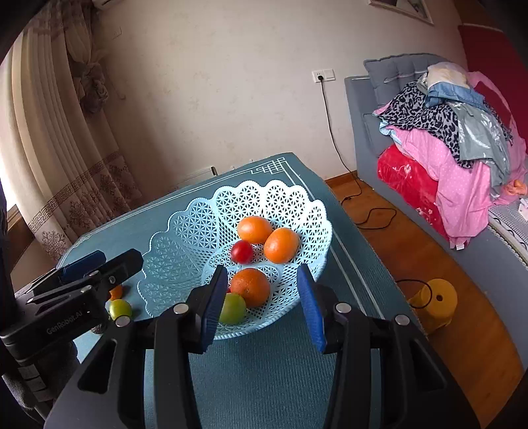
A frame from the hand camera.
[request] Distance, the basket at pixel column 184, row 255 to the small red tomato at pixel column 241, row 250 (m)?
[reply] 0.086 m
[request] Of the small red tomato at pixel column 241, row 250 and the green fruit at pixel column 233, row 310, which is a longer way from the camera?
[reply] the small red tomato
[request] In the real world, how wide is the small red tomato at pixel column 241, row 250 (m)?
[reply] 0.026 m
[request] From where this photo was taken, how far away is the basket (m)?
[reply] 0.257 m
